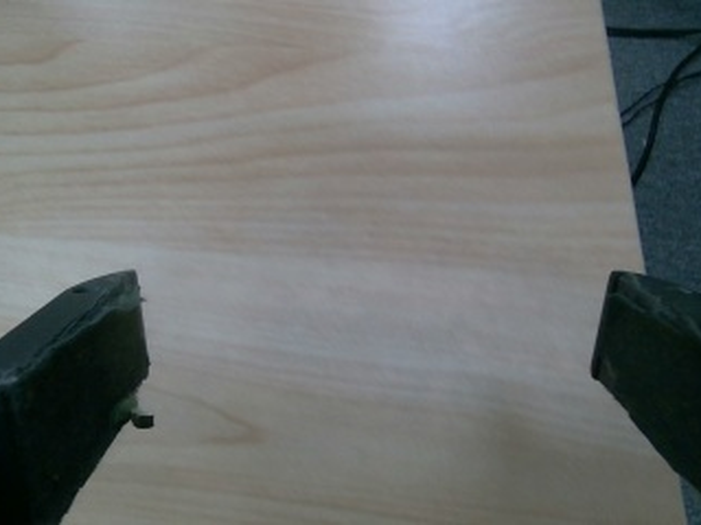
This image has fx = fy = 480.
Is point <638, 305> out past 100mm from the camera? no
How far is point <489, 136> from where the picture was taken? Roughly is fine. Estimated at 157mm.
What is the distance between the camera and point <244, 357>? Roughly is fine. 127mm, roughly.
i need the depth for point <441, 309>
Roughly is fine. 133mm from the camera.
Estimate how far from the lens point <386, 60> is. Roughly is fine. 172mm or so.
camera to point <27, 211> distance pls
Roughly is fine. Roughly 146mm.
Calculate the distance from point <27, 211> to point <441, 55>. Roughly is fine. Around 150mm.
